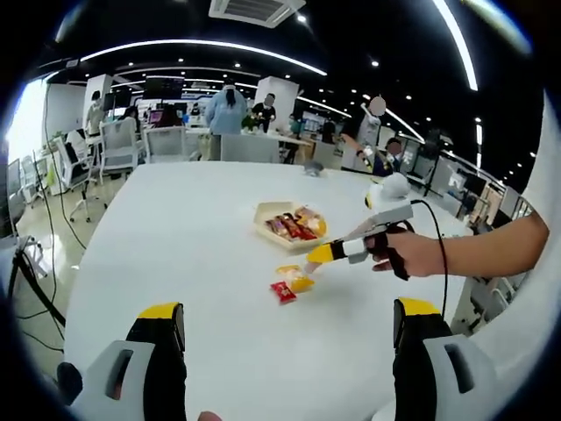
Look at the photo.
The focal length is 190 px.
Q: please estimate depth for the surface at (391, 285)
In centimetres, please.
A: 37
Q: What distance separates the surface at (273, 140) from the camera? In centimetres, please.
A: 128
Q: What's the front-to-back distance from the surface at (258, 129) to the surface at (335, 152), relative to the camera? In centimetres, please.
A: 196
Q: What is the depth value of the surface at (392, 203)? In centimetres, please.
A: 24
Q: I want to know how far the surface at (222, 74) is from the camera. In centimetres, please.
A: 463
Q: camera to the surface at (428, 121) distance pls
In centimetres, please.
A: 395
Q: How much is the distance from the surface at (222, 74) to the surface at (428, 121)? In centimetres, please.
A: 685
